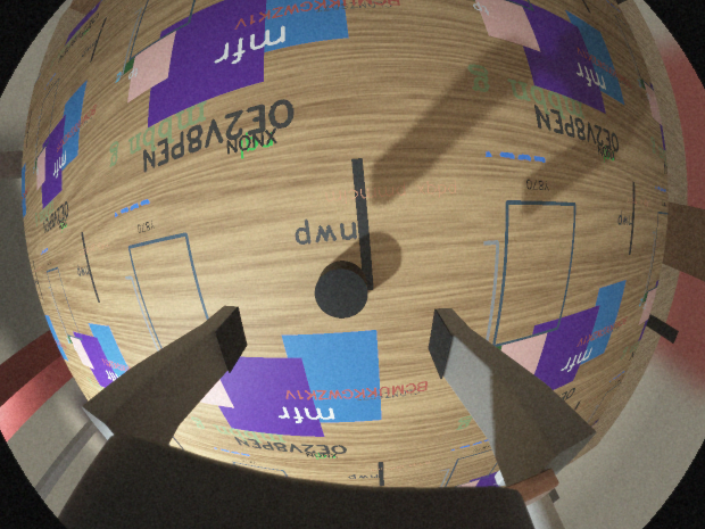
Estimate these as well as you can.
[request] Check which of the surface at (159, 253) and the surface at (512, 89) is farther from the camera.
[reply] The surface at (159, 253).
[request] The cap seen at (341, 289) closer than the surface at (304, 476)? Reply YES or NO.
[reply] YES.
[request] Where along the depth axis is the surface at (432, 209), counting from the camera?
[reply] 15.5 cm.
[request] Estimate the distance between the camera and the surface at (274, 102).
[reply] 13.5 cm.
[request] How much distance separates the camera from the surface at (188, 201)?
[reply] 15.4 cm.
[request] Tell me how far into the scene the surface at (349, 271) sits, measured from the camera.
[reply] 14.6 cm.
